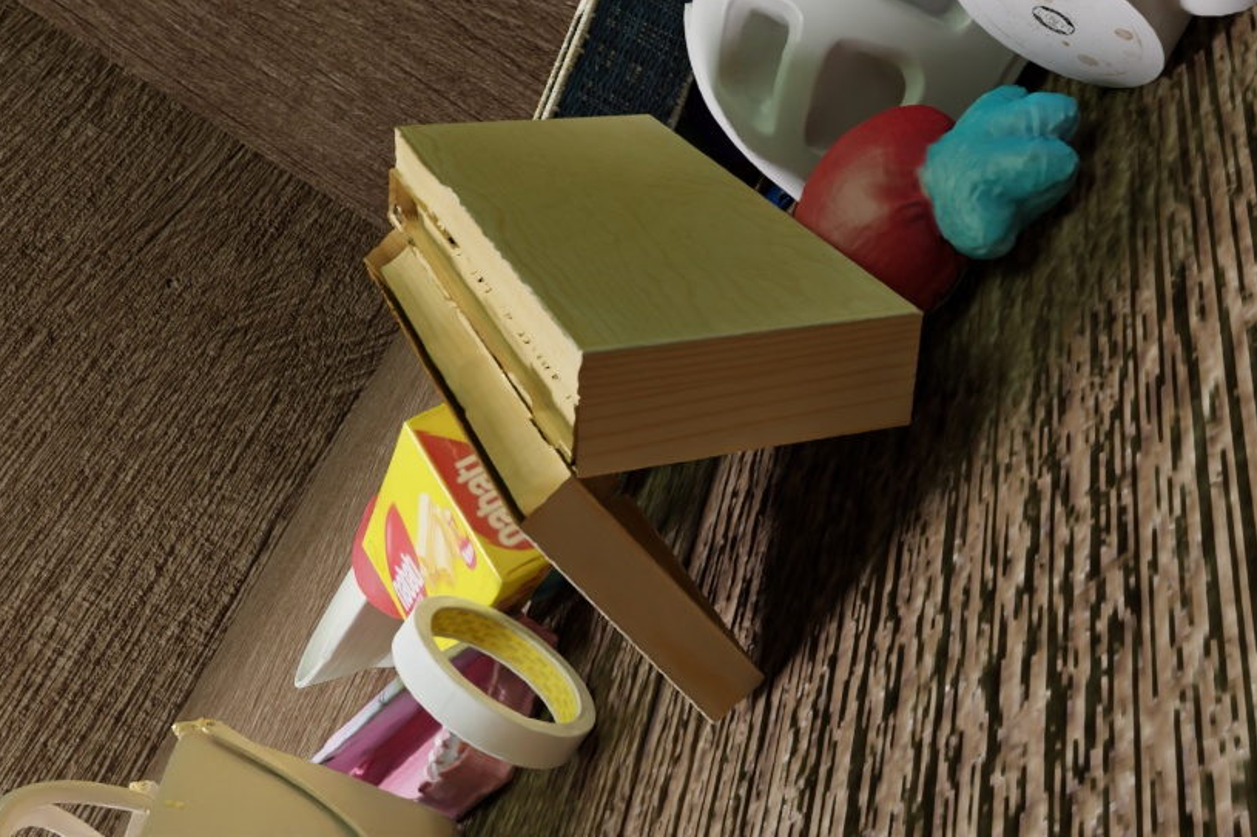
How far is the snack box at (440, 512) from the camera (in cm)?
74.5
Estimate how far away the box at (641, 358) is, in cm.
56.0
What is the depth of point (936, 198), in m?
0.51
